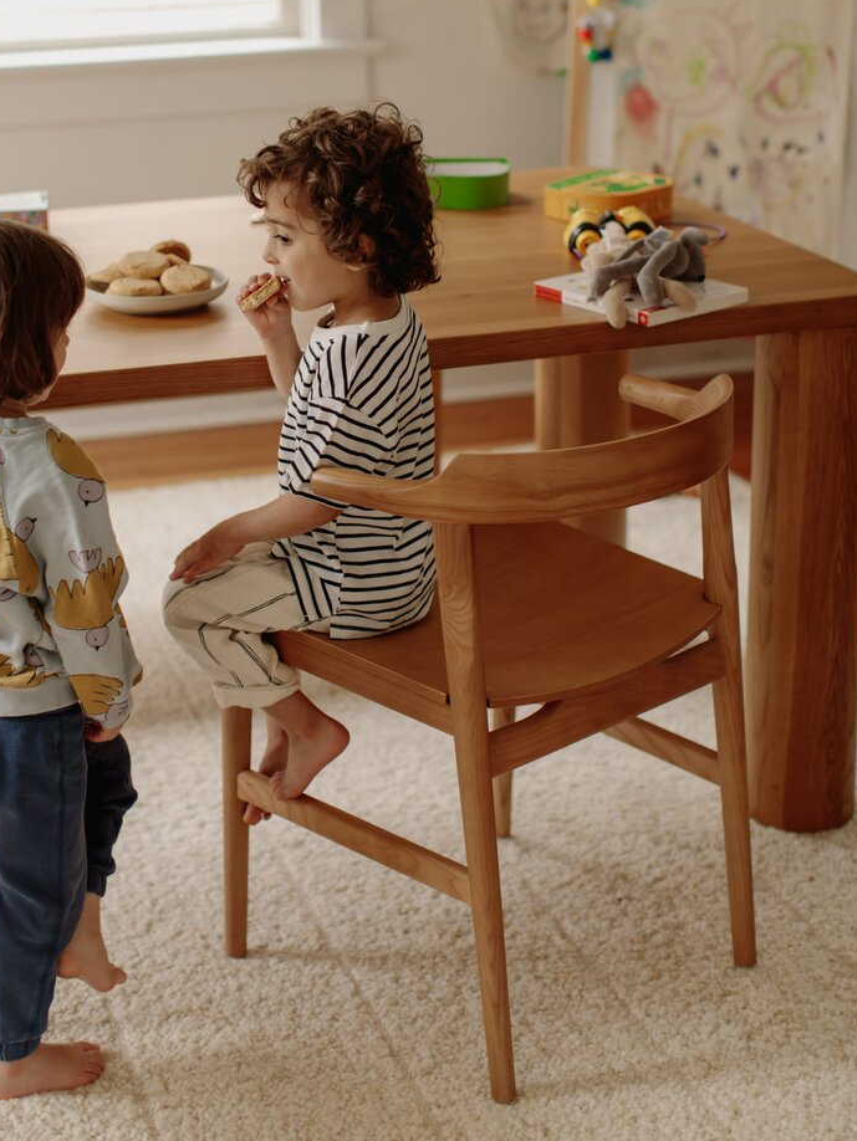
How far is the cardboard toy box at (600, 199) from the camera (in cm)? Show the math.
Edges: (542, 197), (673, 195)
Physical size ≈ 18.8 cm
Size in the image = sqrt((673 - 542)^2 + (197 - 195)^2) = 131 px
Focal length ≈ 1600 px
Distance from the camera = focal length * physical size / size in the image = 1600 * 18.8 / 131 = 229.6 cm
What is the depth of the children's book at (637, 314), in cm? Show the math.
Edges: (534, 294), (747, 302)
Physical size ≈ 25.6 cm
Size in the image = sqrt((747 - 534)^2 + (302 - 294)^2) = 213 px
Distance from the camera = focal length * physical size / size in the image = 1600 * 25.6 / 213 = 192.3 cm
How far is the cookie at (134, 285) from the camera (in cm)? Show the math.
Edges: (107, 287), (162, 287)
Physical size ≈ 6.6 cm
Size in the image = 162 - 107 = 55 px
Distance from the camera = focal length * physical size / size in the image = 1600 * 6.6 / 55 = 192.0 cm
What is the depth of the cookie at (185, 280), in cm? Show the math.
Edges: (159, 280), (211, 276)
Physical size ≈ 6.4 cm
Size in the image = sqrt((211 - 159)^2 + (280 - 276)^2) = 52 px
Distance from the camera = focal length * physical size / size in the image = 1600 * 6.4 / 52 = 196.9 cm
